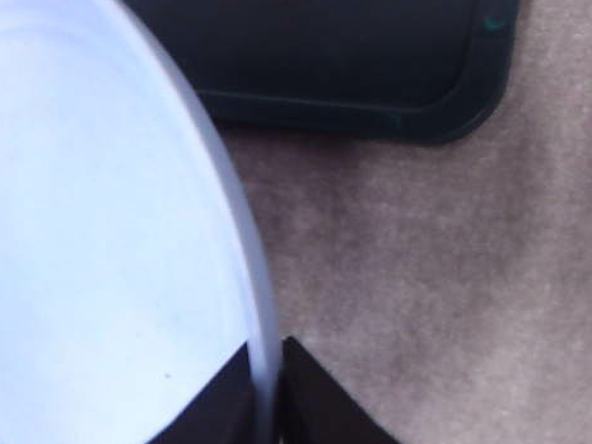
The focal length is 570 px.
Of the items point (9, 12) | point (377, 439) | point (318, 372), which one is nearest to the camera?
point (377, 439)

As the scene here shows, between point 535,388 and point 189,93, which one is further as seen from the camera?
point 535,388

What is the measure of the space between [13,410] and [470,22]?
0.20 m

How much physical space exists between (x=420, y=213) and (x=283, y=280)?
0.186 ft

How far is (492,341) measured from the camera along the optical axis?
18.5 cm

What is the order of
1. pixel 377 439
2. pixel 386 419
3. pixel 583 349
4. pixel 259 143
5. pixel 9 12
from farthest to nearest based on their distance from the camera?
1. pixel 259 143
2. pixel 386 419
3. pixel 583 349
4. pixel 9 12
5. pixel 377 439

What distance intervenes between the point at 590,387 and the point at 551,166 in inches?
2.60

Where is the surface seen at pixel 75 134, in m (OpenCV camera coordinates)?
(-0.057, -0.023, 0.147)

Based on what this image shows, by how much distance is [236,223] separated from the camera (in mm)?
97

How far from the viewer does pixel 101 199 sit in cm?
14.8

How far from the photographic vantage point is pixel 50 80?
0.15m

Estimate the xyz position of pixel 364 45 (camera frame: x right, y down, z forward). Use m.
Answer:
(0.024, -0.063, 0.204)

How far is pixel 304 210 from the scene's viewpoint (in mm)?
215

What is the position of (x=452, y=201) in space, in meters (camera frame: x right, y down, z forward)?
(0.052, -0.007, 0.193)

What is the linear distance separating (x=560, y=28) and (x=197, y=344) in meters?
0.14

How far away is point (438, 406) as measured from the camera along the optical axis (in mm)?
190

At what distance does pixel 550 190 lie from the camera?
18.1 cm

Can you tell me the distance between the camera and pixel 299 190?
216 mm

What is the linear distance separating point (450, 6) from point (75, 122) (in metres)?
0.12

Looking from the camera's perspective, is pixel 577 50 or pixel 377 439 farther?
pixel 577 50

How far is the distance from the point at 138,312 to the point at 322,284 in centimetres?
7.9

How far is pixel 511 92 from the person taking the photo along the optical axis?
0.614 feet
